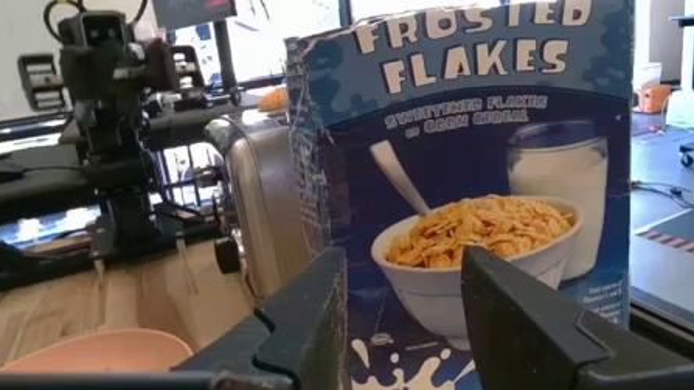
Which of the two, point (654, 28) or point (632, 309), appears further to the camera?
point (654, 28)

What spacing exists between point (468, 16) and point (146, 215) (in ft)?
1.949

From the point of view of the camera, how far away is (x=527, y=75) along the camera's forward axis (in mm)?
275

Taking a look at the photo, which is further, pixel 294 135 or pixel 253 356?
pixel 294 135

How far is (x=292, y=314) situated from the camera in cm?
7.4

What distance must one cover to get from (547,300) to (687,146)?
4.204 metres

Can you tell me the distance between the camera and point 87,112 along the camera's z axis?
1.933ft

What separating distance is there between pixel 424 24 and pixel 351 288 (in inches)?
6.01

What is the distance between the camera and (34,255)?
701 mm

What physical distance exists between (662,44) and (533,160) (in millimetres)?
5130

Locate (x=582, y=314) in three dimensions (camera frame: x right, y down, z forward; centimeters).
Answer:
(3.4, 1.7, 7.3)

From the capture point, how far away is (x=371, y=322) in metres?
0.304

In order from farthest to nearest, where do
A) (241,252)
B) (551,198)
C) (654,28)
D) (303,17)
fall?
(654,28) → (303,17) → (241,252) → (551,198)

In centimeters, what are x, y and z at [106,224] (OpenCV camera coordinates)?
(-38.0, 4.6, 80.1)

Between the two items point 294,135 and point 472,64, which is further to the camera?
point 294,135

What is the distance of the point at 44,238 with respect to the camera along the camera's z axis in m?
0.824

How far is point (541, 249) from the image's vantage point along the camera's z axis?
302 millimetres

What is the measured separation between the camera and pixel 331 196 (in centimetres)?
27.8

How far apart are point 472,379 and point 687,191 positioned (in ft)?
10.980

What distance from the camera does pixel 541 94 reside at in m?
0.280

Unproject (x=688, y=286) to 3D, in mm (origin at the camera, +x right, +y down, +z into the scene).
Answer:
(1429, 383, 2063)

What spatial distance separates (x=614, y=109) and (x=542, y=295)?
254mm

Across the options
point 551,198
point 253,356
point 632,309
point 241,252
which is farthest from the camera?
point 241,252
